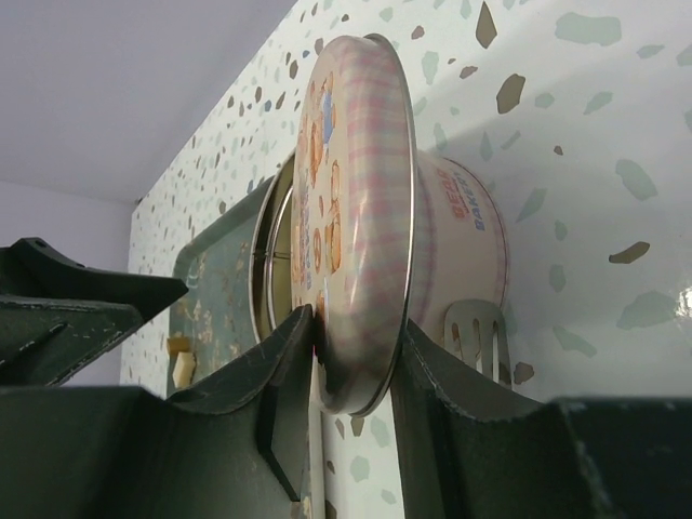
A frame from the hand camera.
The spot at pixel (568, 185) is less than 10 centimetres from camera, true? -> No
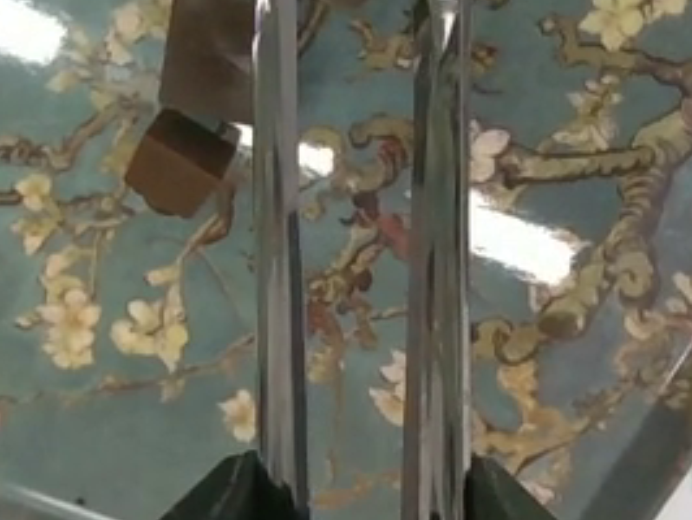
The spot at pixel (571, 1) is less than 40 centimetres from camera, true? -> Yes
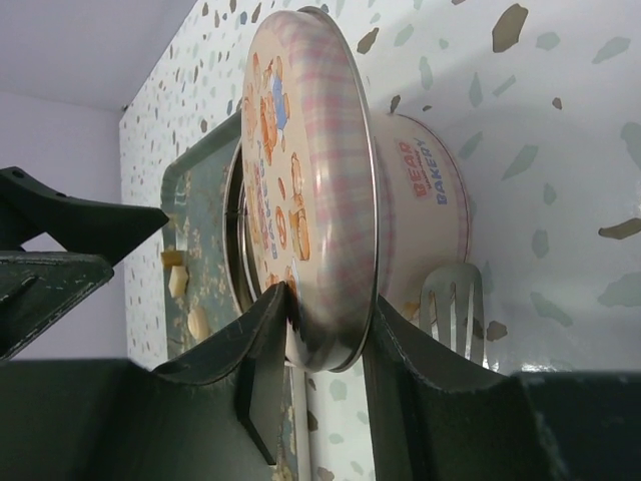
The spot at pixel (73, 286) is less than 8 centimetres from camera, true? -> No
